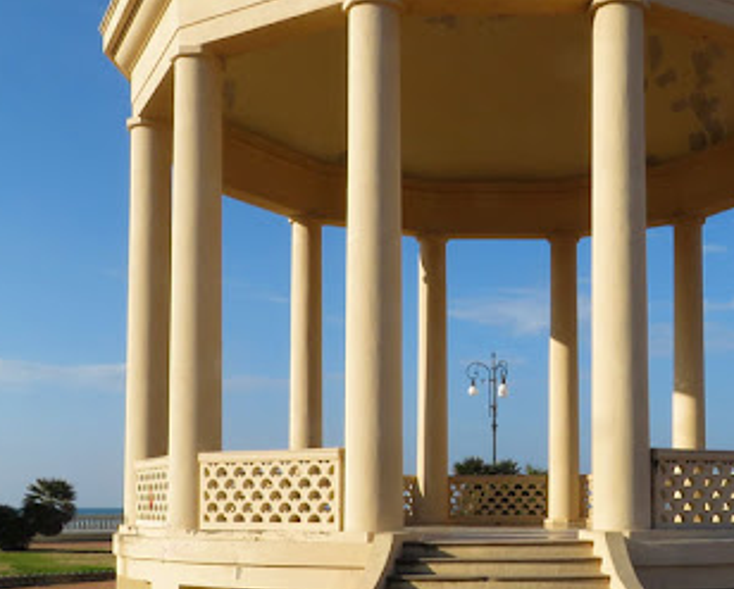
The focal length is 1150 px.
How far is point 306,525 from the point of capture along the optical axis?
48.7ft

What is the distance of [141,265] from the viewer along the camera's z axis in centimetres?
1982

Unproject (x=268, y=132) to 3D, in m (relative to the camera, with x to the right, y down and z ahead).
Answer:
(-1.94, -3.24, 23.25)

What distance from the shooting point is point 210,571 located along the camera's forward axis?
50.1 ft

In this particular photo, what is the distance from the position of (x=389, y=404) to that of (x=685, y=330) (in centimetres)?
1235

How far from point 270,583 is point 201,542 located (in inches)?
48.1

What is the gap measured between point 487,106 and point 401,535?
10.0m

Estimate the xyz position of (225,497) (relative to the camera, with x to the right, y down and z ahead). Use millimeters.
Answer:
(-1907, 2757, 16013)

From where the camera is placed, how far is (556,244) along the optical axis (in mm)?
26626

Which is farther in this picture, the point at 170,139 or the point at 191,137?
the point at 170,139

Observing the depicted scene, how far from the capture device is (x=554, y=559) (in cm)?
1382

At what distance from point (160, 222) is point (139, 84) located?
2354 millimetres

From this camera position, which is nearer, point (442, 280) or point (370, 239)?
point (370, 239)

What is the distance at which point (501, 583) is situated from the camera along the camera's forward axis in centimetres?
1342

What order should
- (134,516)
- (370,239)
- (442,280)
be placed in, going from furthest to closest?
(442,280) > (134,516) > (370,239)

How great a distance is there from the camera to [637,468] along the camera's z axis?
1404cm

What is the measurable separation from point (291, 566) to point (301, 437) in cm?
971

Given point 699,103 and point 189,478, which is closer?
point 189,478

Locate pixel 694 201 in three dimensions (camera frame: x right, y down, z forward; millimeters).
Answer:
(7160, -2041, 24528)

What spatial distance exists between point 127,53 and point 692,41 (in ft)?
31.5

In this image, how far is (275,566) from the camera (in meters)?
14.7

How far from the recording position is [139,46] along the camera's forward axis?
19.8 meters

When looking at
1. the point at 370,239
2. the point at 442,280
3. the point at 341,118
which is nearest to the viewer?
the point at 370,239
